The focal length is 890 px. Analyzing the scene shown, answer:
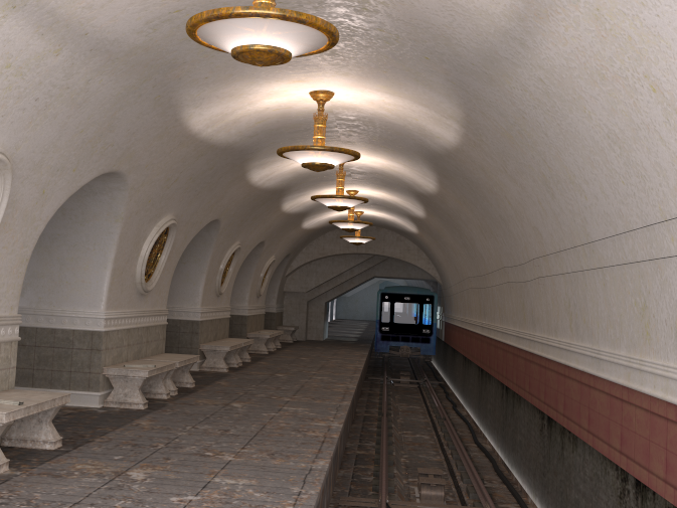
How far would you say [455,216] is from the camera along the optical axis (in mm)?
16551

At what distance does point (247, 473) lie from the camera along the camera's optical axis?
7778mm

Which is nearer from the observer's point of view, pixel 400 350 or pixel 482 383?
pixel 482 383

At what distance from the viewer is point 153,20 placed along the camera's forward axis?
720 centimetres

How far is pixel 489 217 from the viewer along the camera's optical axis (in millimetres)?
13229

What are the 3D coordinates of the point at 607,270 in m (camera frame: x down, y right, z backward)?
(0.14, 2.31, -7.85)

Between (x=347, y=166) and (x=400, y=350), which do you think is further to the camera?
(x=400, y=350)

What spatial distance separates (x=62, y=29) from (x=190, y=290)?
1115 cm

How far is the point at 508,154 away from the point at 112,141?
413 centimetres

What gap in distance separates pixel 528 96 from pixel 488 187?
4444 mm

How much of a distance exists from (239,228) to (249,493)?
1158 cm

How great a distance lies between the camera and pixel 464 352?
22.6 m

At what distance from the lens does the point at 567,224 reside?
28.9 feet

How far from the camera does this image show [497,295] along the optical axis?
15760 mm

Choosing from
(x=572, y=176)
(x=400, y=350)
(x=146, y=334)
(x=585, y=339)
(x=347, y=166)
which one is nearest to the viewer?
(x=572, y=176)

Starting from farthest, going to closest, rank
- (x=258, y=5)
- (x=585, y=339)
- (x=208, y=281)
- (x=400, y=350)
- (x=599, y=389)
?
(x=400, y=350) > (x=208, y=281) > (x=585, y=339) > (x=599, y=389) > (x=258, y=5)

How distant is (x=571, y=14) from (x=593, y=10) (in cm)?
27

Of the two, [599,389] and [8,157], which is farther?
[599,389]

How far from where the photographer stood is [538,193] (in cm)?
937

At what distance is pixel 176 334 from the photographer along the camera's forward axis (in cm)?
1735

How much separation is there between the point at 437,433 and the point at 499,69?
40.7 feet

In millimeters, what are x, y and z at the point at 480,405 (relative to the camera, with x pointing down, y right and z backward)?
(3231, 3009, -19298)

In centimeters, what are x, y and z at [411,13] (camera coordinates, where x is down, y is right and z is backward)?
(-192, 59, -713)
